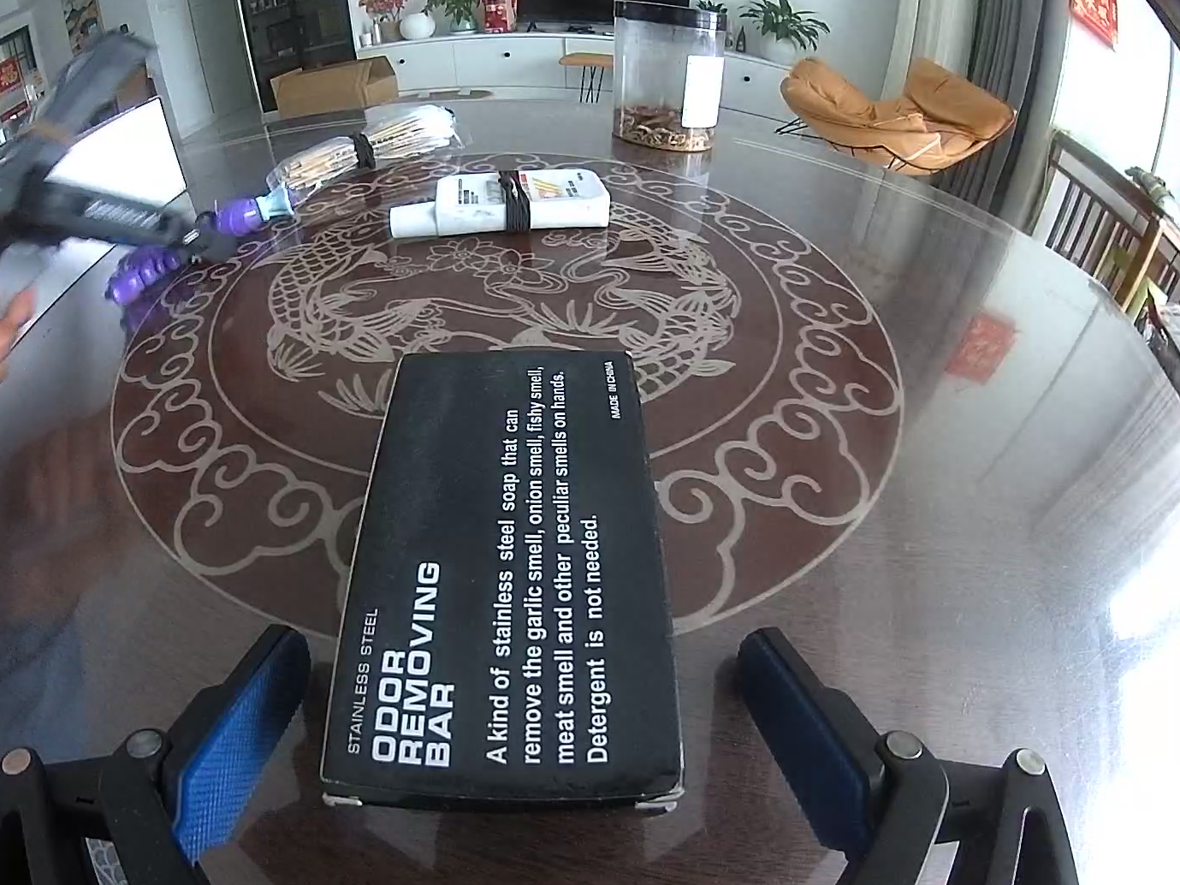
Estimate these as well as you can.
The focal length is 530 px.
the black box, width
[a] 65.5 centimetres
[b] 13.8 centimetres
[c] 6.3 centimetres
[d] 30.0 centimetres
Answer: c
